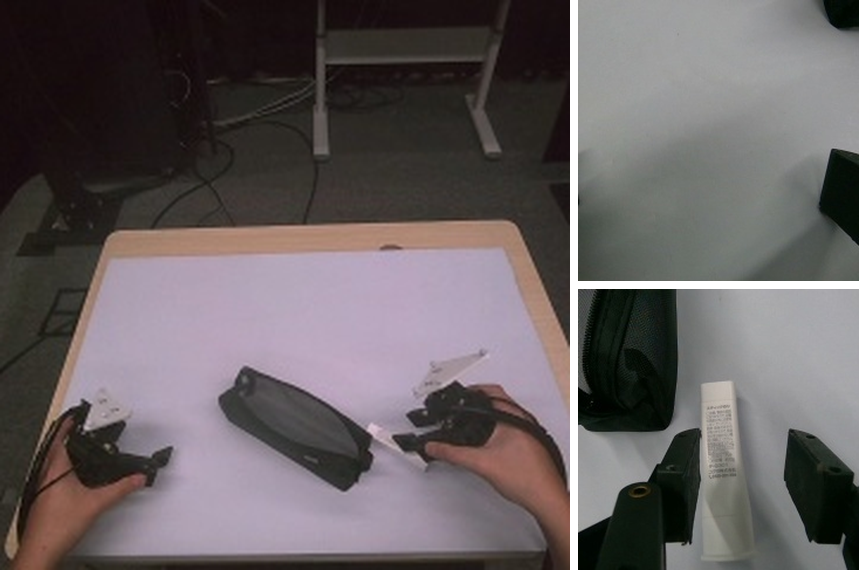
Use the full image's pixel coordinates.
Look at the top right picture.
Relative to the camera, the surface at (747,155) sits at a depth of 11.2cm.
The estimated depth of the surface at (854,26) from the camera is 15.2cm.
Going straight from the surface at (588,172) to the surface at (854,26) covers 15.7cm.
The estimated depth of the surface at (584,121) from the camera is 10.8cm.
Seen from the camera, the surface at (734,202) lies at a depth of 10.2cm.
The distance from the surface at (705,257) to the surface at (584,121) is 7.7cm.
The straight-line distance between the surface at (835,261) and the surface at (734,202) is 4.0cm.
